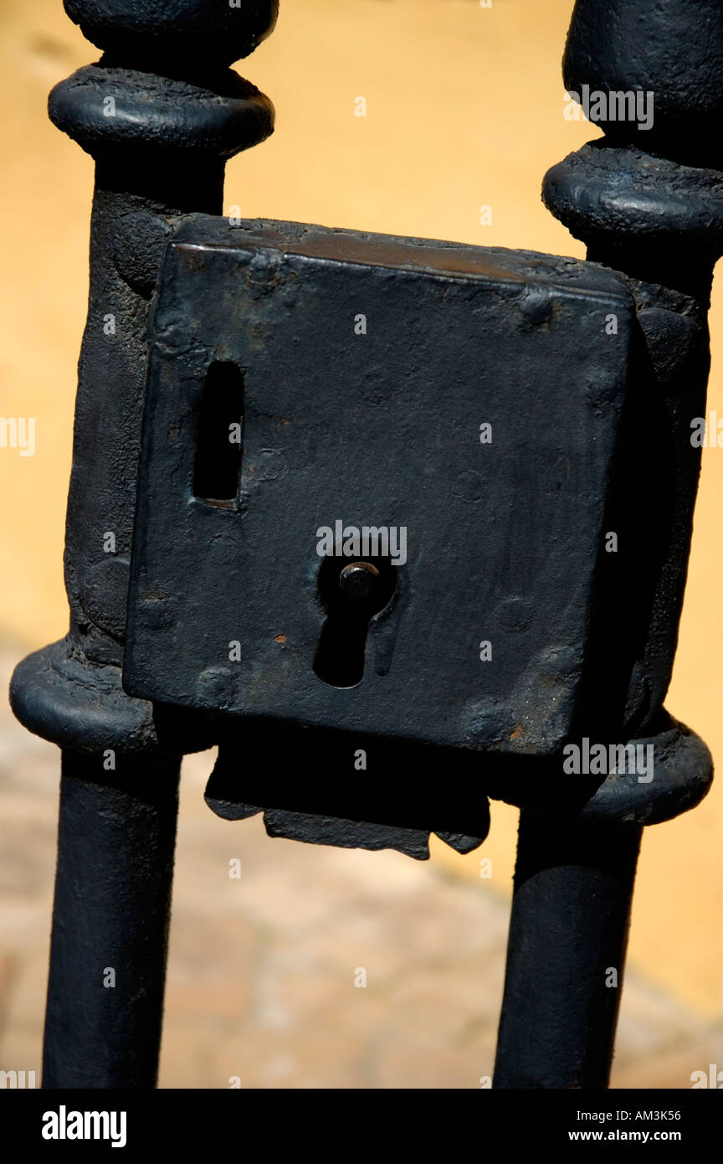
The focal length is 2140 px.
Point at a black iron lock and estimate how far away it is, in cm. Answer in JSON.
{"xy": [379, 482], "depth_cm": 55.9}
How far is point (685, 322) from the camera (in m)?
0.577
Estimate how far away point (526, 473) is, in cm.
55.8
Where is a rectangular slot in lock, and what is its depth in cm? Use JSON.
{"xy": [220, 435], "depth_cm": 56.9}
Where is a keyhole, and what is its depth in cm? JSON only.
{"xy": [350, 615], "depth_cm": 57.8}
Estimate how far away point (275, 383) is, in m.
0.552
